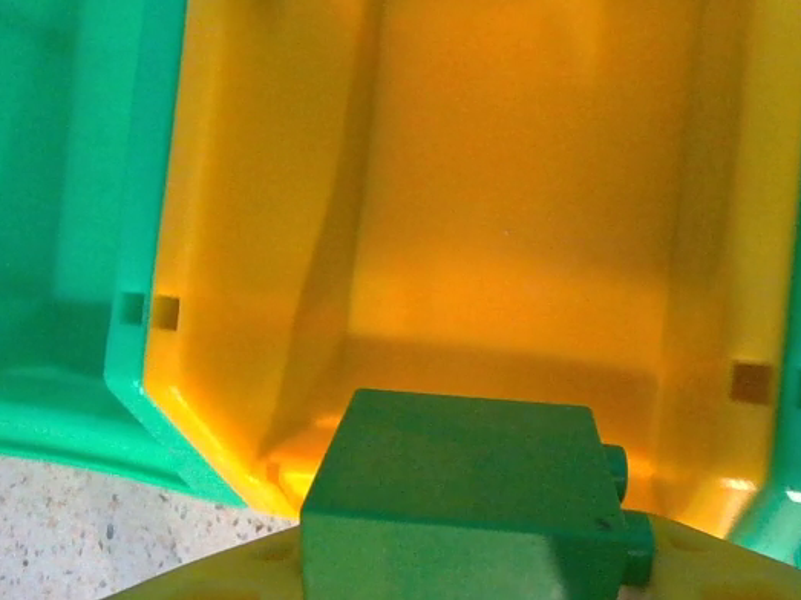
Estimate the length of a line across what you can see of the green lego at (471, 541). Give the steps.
Real size ≈ 3.6 cm
Edge pixels: (302, 541), (630, 541)
Apparent size = 630 - 302 = 328 px
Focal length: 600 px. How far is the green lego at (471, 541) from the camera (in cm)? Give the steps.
Distance = focal length · real size / apparent size = 600 · 3.6 / 328 = 6.6 cm
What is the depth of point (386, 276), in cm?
19.2
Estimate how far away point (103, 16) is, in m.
0.22
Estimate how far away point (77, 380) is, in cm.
20.2
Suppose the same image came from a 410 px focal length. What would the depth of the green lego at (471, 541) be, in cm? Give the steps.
Distance = focal length · real size / apparent size = 410 · 3.6 / 328 = 4.5 cm
